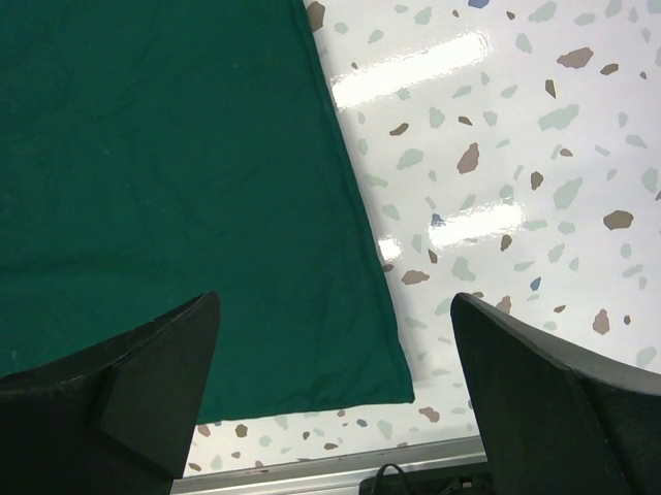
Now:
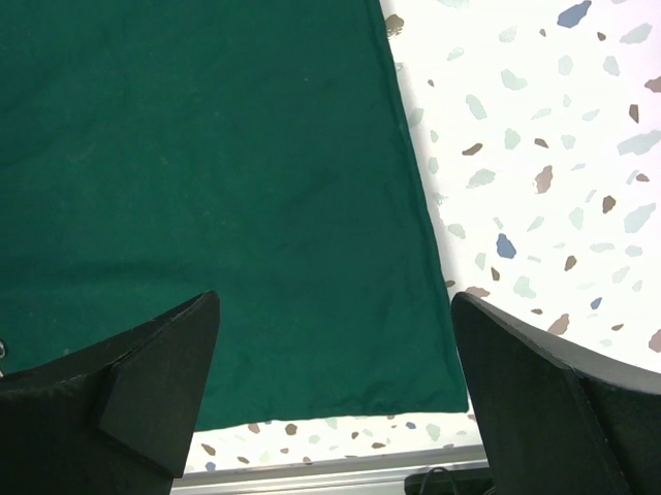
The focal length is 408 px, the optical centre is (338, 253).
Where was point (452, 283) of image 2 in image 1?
[391, 267]
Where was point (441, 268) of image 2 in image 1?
[377, 251]
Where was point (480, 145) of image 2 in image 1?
[406, 125]
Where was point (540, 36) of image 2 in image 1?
[454, 17]
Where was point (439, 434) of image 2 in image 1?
[391, 432]
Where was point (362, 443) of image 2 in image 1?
[313, 444]
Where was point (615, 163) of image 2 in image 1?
[538, 138]
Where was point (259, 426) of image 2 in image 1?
[209, 428]
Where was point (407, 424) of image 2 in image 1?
[358, 421]
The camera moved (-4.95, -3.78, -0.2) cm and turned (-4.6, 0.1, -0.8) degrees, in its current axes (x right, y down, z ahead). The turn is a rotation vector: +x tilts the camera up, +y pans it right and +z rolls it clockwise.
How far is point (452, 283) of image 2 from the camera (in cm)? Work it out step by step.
Match in image 1: (391, 267)
Lens distortion: small
Without the rotation = (391, 267) rotated by (4.6, -0.1, 0.8) degrees = (390, 235)
Disparity in x = 390 − 452 = -62 px
Pixels from centre = 390 − 338 = 52 px
Depth = (focal length × move right − pixels from centre × move ahead) / disparity = (408 × (-4.95) − 52 × (-0.2)) / (-62) = (-2019.6 − (-10.4)) / (-62) = -2009.2 / (-62) = 32.4 cm
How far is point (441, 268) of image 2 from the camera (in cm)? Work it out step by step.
Match in image 1: (377, 251)
Lens distortion: small
Without the rotation = (377, 251) rotated by (4.6, -0.1, 0.8) degrees = (377, 219)
Disparity in x = 377 − 441 = -64 px
Pixels from centre = 377 − 338 = 39 px
Depth = (focal length × move right − pixels from centre × move ahead) / disparity = (408 × (-4.95) − 39 × (-0.2)) / (-64) = (-2019.6 − (-7.8)) / (-64) = -2011.8 / (-64) = 31.4 cm
